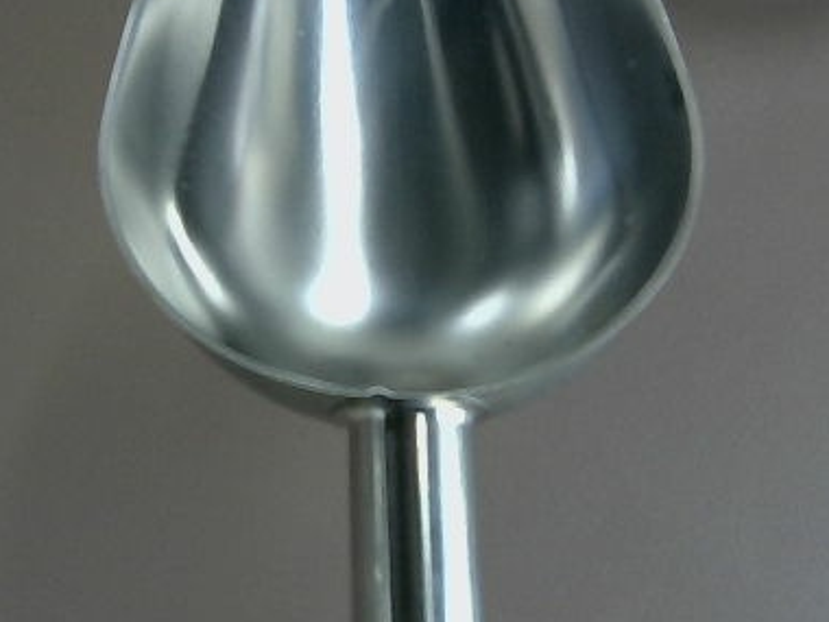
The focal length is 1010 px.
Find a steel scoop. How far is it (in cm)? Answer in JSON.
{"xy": [398, 140], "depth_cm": 17.4}
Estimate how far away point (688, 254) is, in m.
0.34
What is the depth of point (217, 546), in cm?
32.4
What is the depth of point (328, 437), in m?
0.33
